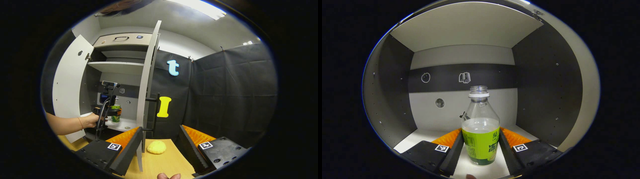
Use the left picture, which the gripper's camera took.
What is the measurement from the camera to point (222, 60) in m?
0.684

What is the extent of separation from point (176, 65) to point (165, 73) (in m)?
0.244

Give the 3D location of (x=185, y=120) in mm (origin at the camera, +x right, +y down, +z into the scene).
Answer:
(375, 485, 1060)

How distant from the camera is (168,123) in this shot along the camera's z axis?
3.475 feet

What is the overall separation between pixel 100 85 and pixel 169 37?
1690 millimetres

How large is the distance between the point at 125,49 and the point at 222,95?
1.032 m

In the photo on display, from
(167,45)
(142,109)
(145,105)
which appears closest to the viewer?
(142,109)

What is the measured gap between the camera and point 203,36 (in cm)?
152.9

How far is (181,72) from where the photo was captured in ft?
3.872

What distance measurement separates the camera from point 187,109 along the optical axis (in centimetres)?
109.2

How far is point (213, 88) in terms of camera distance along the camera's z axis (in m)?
0.794

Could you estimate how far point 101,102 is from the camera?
32.7cm

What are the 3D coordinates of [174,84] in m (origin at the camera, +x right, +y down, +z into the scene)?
(0.204, -0.117, 1.121)

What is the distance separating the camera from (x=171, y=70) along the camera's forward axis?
1.128 meters

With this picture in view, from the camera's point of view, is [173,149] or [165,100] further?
[165,100]

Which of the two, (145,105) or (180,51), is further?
(180,51)

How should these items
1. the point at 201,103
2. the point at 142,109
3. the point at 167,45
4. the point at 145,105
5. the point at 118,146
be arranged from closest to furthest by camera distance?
the point at 118,146, the point at 142,109, the point at 145,105, the point at 201,103, the point at 167,45

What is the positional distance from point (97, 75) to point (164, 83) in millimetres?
838

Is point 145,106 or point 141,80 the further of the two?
point 145,106

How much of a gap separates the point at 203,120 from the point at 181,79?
72.3 centimetres

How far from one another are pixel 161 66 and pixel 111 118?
96.0 cm

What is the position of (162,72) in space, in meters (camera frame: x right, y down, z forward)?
(0.044, -0.299, 1.095)

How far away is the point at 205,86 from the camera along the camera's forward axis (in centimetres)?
90.5
